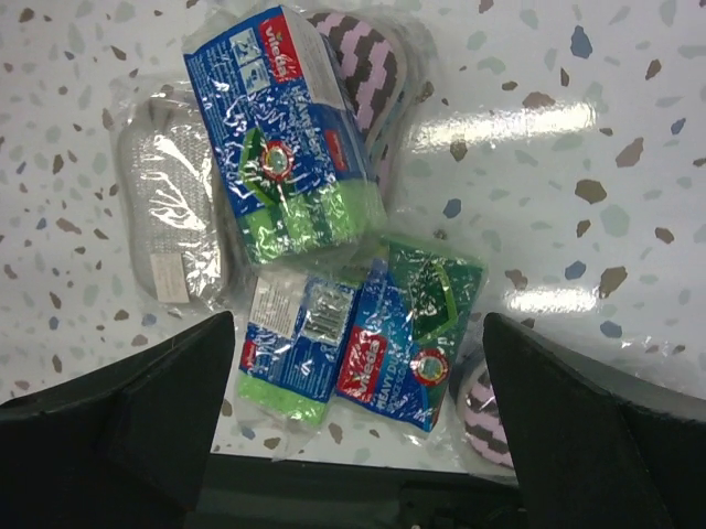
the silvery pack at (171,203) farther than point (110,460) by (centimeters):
24.9
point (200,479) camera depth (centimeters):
11.9
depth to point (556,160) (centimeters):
30.5
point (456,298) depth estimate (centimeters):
27.5
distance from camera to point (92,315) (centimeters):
43.4
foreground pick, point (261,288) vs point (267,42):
point (267,42)
